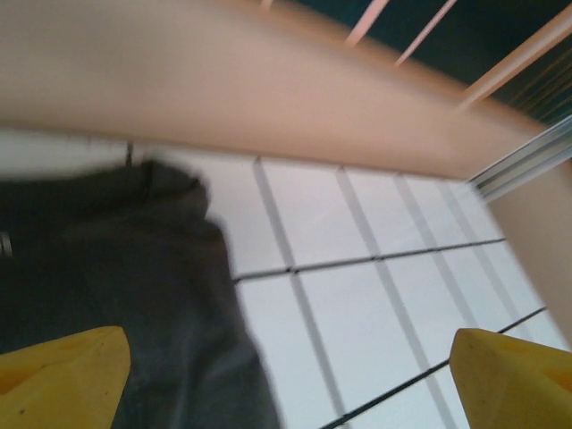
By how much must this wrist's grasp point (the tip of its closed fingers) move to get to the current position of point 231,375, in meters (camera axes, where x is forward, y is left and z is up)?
(0.099, 0.031, -0.053)

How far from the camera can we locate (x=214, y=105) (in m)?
0.240

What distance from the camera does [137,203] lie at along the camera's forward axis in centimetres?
21.1

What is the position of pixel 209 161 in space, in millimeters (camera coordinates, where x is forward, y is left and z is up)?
(263, 55, 41)

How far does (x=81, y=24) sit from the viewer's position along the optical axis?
168 millimetres

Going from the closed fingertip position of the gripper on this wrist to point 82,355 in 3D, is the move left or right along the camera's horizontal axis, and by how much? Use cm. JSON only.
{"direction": "left", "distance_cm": 4.5}

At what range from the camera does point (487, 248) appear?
0.455m

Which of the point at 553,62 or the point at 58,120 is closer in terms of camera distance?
the point at 58,120

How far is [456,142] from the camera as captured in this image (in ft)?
1.396

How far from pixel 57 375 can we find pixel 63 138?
0.599 feet

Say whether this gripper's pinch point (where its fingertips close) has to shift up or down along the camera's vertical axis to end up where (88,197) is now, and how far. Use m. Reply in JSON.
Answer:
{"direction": "up", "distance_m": 0.045}

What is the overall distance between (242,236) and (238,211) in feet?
0.066

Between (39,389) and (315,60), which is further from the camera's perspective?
(315,60)

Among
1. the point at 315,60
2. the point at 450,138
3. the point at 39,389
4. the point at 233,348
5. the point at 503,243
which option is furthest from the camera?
the point at 503,243

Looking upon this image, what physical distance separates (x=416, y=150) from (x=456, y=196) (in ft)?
0.393

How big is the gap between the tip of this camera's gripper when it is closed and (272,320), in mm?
136

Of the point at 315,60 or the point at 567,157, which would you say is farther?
the point at 567,157

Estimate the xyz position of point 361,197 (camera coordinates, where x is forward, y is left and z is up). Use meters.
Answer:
(0.351, -0.076, 0.019)

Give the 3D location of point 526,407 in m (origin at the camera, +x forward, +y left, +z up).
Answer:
(0.067, -0.046, -0.037)

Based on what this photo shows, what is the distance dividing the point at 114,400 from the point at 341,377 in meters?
0.177

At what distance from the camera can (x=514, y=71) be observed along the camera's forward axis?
33.3 cm

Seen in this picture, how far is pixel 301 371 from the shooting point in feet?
0.720

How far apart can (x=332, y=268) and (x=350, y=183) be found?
0.355ft

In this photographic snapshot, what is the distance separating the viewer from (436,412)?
265mm

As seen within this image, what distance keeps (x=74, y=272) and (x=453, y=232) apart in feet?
1.302

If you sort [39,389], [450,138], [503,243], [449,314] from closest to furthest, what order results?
1. [39,389]
2. [449,314]
3. [450,138]
4. [503,243]

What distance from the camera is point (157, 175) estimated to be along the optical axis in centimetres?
22.9
